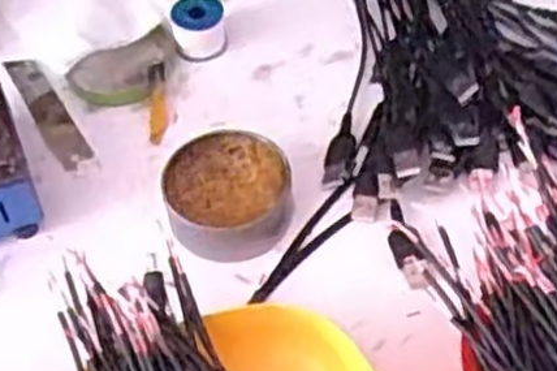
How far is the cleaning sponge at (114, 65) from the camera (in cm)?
54.2
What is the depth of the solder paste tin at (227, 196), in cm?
47.5
